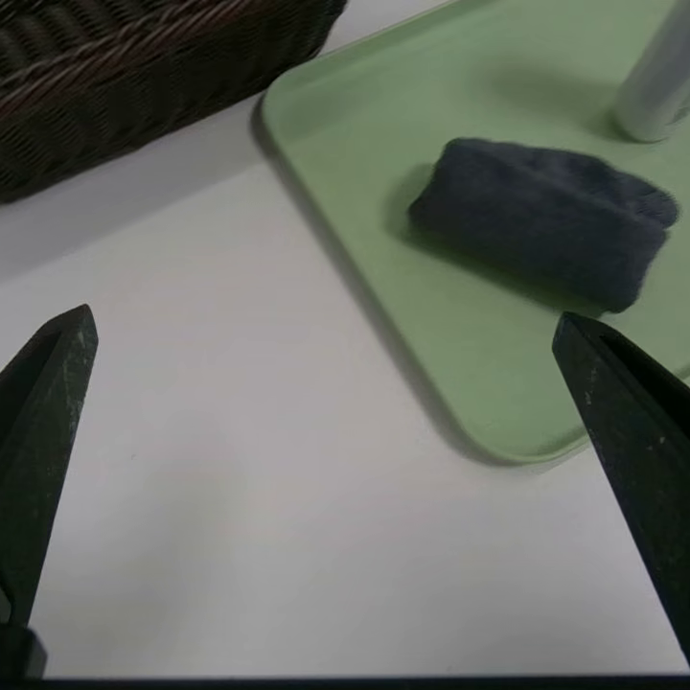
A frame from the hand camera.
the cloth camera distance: 29.0 cm.
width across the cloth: 6.5 cm.
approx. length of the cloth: 11.0 cm.
